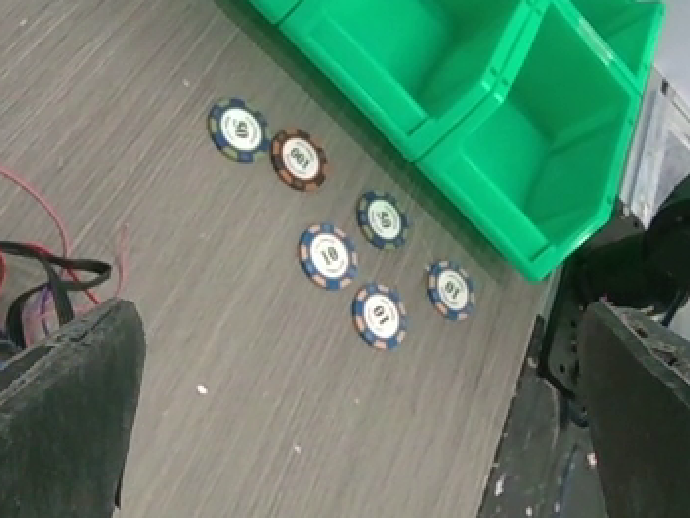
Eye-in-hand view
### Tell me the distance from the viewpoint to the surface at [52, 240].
Roughly 413 mm from the viewpoint.

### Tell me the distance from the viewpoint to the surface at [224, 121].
Roughly 493 mm from the viewpoint.

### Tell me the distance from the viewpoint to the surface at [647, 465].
Roughly 113 mm from the viewpoint.

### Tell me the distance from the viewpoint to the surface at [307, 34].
Roughly 508 mm from the viewpoint.

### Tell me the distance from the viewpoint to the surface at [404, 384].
Roughly 518 mm from the viewpoint.

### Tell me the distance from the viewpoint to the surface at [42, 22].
Roughly 443 mm from the viewpoint.

